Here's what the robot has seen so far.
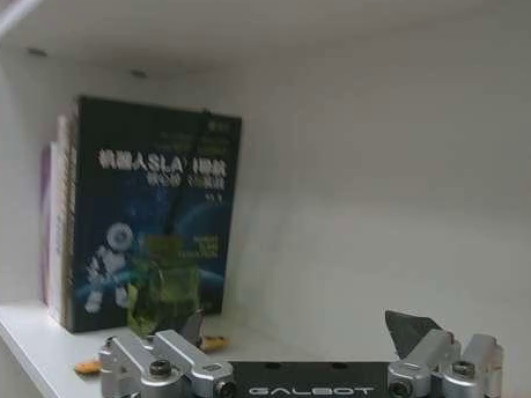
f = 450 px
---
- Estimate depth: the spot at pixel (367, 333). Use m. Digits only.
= 0.415
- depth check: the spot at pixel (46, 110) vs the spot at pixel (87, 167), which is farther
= spot at pixel (46, 110)
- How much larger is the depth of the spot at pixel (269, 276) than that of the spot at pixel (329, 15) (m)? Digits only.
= 0.140
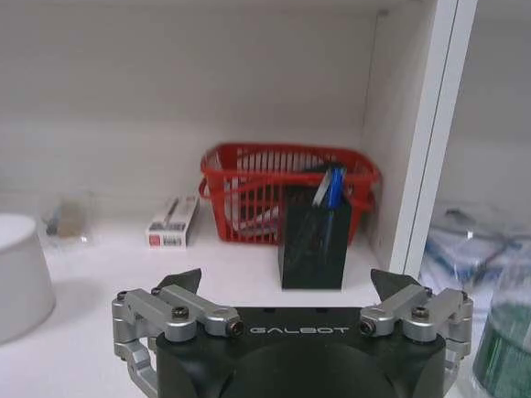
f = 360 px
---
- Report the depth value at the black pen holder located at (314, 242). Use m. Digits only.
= 0.405
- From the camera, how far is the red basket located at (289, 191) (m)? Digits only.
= 0.441
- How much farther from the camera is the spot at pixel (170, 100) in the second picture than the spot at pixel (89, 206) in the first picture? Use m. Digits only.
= 0.118
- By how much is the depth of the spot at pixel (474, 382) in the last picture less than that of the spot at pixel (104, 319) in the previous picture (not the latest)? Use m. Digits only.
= 0.228
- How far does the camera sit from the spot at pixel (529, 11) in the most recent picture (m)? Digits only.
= 0.438
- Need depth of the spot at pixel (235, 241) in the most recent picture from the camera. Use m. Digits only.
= 0.523
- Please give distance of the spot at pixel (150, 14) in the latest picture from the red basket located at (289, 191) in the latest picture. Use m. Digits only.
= 0.377
